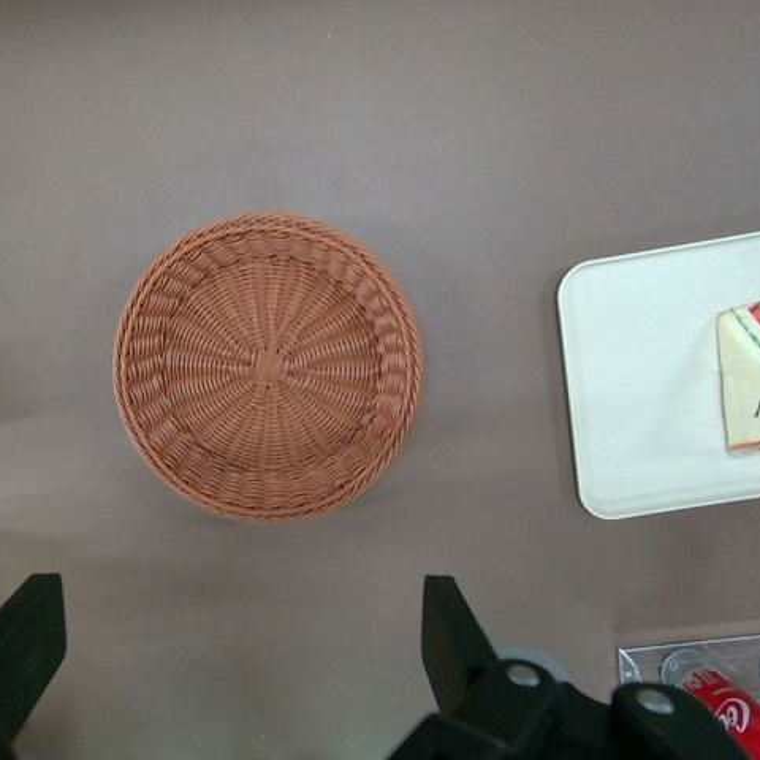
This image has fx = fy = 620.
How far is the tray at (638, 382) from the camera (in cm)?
63.4
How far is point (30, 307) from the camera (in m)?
0.637
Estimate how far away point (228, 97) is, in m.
0.599
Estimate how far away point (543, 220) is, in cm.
60.2
